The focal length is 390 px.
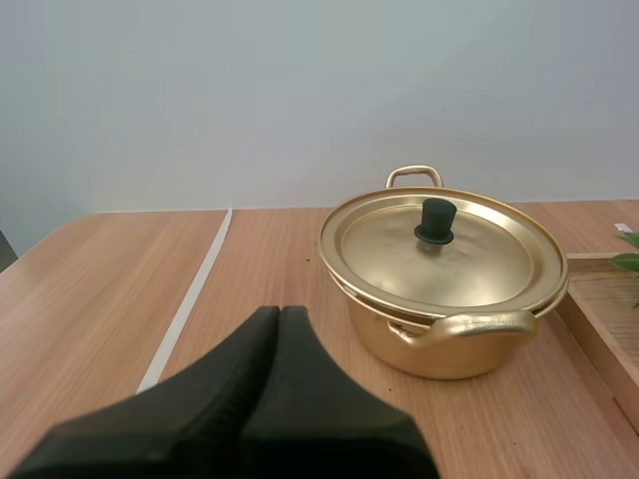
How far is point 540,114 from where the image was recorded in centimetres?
43.0

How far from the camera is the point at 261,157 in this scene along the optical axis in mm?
471

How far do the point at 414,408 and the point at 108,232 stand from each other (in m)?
0.410

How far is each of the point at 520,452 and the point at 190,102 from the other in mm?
441

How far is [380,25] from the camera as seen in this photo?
0.388 metres

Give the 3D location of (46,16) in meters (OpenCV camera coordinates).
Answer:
(-0.285, -0.226, 0.392)

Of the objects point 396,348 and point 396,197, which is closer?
point 396,348

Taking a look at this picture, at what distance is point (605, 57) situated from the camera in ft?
1.303

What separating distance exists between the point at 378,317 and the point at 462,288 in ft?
0.179

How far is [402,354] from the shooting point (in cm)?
25.4

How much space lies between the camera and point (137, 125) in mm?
453

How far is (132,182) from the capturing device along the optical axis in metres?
0.494

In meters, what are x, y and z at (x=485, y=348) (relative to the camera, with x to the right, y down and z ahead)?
(0.094, 0.066, 0.229)

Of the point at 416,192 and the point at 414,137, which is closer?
the point at 416,192

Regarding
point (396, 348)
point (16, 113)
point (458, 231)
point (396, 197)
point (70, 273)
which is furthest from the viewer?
point (16, 113)

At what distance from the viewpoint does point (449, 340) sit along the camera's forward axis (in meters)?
0.199

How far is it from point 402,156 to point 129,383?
0.361 m

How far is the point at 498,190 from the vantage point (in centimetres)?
48.1

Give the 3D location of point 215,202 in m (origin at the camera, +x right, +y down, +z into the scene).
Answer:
(-0.145, -0.047, 0.506)

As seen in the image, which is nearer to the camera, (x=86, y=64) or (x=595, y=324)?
(x=595, y=324)

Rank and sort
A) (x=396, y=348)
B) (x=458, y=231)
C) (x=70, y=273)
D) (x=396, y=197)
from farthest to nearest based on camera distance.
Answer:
(x=70, y=273) → (x=396, y=197) → (x=458, y=231) → (x=396, y=348)

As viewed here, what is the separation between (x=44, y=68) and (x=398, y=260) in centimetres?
43.8

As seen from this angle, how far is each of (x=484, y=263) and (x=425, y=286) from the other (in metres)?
0.047
